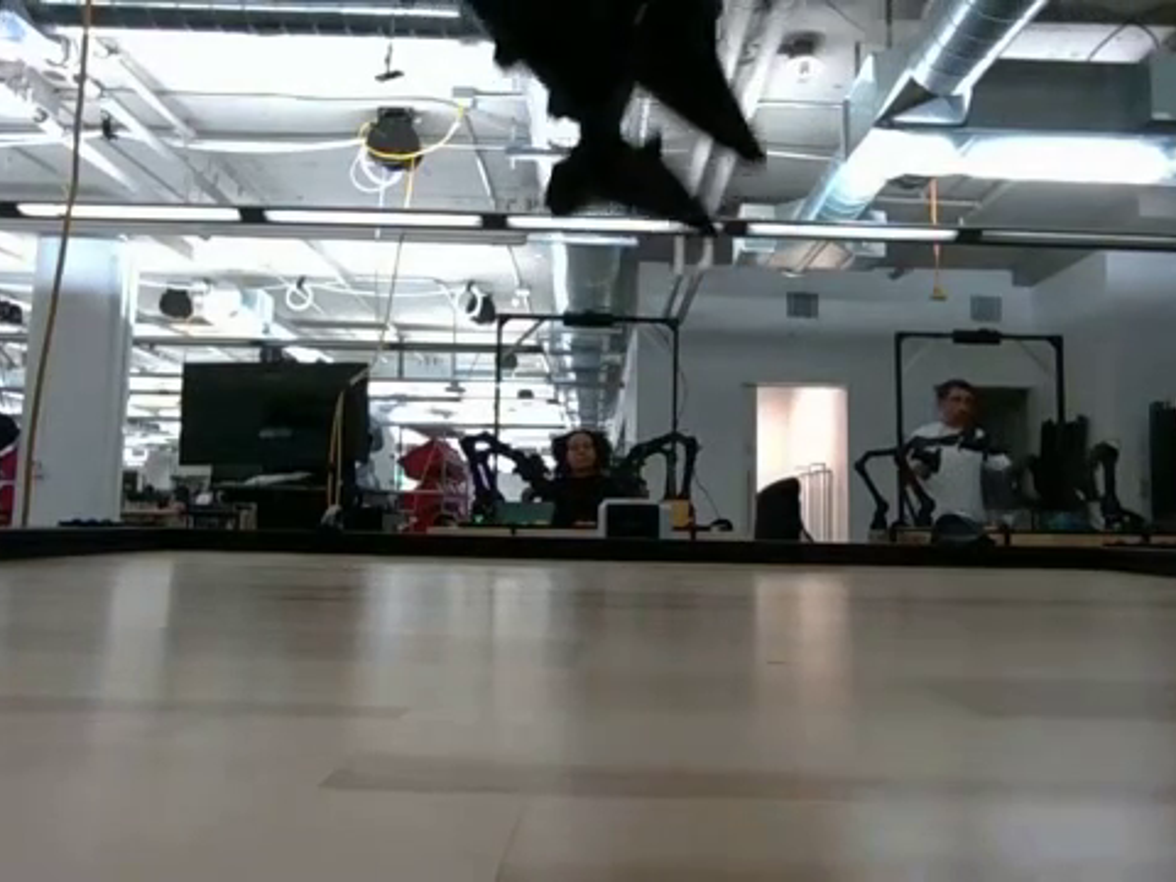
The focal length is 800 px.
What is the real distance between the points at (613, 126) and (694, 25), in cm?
7.6
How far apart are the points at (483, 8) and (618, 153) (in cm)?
9.8
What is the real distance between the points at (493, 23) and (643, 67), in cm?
10.2
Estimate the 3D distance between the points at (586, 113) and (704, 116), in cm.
7.9
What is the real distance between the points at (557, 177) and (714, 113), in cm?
11.2
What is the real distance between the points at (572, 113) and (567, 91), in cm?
2.2
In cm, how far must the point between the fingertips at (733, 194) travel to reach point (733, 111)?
4.2
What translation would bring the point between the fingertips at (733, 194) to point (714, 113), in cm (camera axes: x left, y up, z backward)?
1.4, 2.6, 3.5
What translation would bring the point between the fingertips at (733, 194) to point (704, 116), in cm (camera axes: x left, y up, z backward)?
1.9, 2.4, 3.8
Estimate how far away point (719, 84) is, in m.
0.370
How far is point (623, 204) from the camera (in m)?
0.434
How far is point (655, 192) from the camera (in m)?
0.428
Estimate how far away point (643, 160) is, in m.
0.437
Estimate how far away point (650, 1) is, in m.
0.350
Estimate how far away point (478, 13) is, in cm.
41.1
